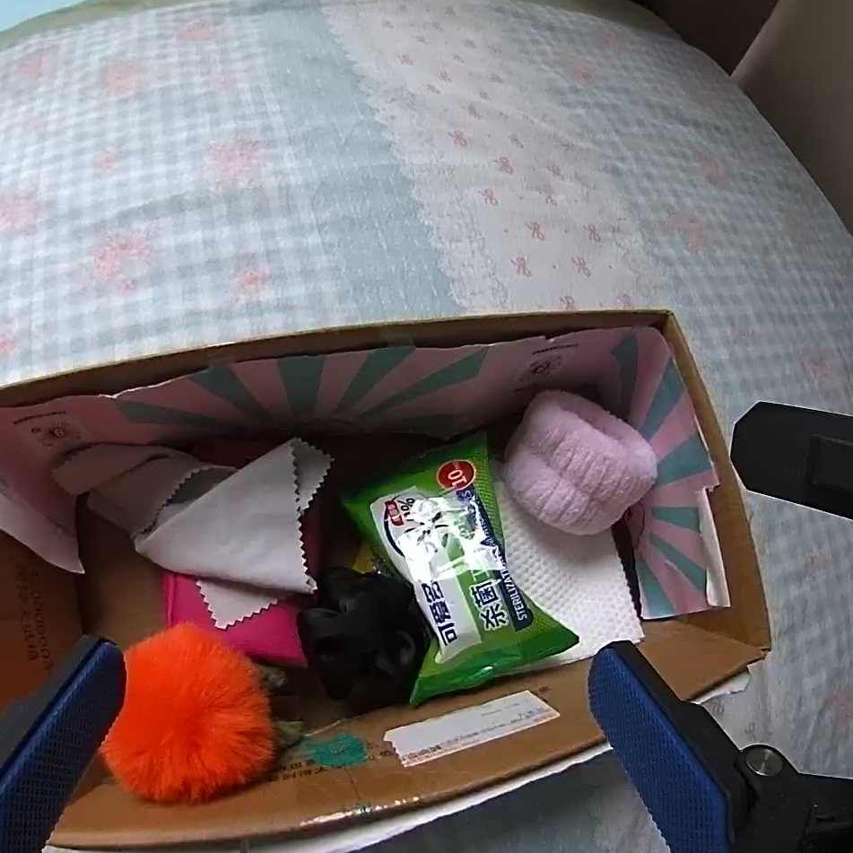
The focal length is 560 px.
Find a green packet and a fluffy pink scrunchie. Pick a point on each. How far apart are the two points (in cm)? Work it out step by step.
Green packet: at (430, 517), depth ~ 23.7 cm
Fluffy pink scrunchie: at (575, 465), depth ~ 23.9 cm
Offset in the image plane ~ 7.1 cm
Depth offset = 23.9 - 23.7 = 0.2 cm
Total distance = sqrt(offset in the image plane**2 + depth offset**2) = sqrt(7.1**2 + 0.2**2) = 7.1 cm
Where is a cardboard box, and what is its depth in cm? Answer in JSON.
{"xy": [27, 607], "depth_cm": 19.8}
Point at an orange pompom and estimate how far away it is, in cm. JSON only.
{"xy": [191, 736], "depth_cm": 17.3}
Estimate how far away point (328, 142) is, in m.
0.34
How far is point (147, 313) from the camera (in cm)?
30.0
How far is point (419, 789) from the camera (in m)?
0.17
